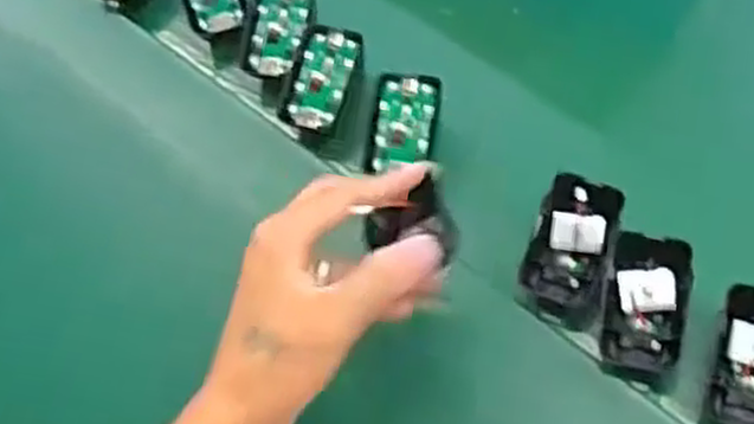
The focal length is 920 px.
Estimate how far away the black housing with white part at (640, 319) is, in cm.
48.6
